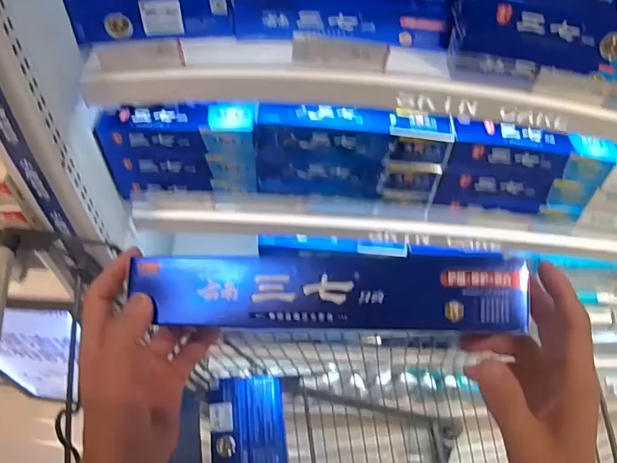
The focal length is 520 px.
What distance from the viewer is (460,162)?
61.8 cm

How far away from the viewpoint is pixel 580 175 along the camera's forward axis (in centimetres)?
61.8

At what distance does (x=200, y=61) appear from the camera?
0.522 metres

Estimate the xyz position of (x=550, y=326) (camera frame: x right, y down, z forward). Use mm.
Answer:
(142, 52, 275)

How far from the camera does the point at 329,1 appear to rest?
49.8 cm

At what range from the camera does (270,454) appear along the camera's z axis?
2.684 ft

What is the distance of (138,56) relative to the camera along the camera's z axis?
0.504 meters

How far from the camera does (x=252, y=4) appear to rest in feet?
1.647

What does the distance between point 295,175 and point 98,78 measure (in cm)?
27.3

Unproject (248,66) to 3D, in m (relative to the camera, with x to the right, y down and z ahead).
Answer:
(-0.060, -0.172, 0.517)

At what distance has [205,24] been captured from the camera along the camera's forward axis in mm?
524

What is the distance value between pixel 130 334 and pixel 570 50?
0.482 metres

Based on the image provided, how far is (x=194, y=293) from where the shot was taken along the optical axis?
0.285m

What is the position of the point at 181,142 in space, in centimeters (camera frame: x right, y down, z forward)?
(-15.4, -11.0, 61.2)
